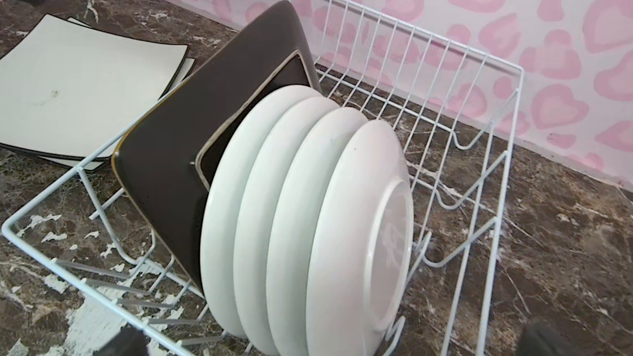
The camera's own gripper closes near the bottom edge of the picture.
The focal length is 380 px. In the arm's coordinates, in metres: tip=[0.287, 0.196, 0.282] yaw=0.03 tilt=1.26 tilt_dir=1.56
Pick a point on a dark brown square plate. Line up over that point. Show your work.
Dark brown square plate: at (174, 142)
Going straight down, the gripper lands: below the picture
Error right in the picture ≈ -0.083 m
Error up in the picture ≈ 0.127 m
Picture right, in the arm's axes = (cos(yaw), sin(yaw)) = (cos(0.03), sin(0.03)) = (1.000, 0.030)
Picture up, in the arm's axes = (-sin(yaw), cos(yaw)) = (-0.030, 1.000)
Move = error right × picture right + error up × picture up = -0.083 × (1.000, 0.030) + 0.127 × (-0.030, 1.000) = (-0.087, 0.125) m
New position = tip + move = (0.287, 0.196) + (-0.087, 0.125) = (0.200, 0.321) m
Length of the move = √((-0.087)² + 0.125²) = 0.152 m
Lined up before moving (within 0.02 m)? 0.152 ≥ 0.02, so no
